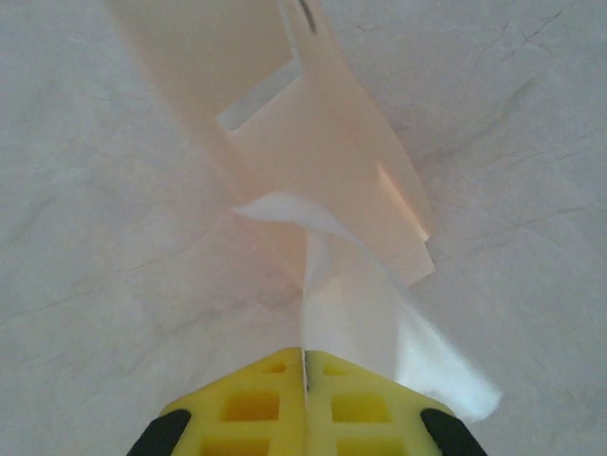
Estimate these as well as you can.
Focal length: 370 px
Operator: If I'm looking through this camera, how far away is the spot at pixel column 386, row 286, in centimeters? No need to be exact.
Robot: 19
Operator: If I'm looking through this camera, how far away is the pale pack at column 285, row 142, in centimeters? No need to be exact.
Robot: 21
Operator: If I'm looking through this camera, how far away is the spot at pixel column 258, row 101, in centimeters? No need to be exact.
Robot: 21
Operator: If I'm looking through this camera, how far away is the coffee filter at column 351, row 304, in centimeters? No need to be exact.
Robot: 19
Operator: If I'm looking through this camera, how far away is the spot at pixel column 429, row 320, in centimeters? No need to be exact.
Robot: 19
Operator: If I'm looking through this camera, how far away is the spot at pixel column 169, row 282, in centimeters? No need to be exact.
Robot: 21
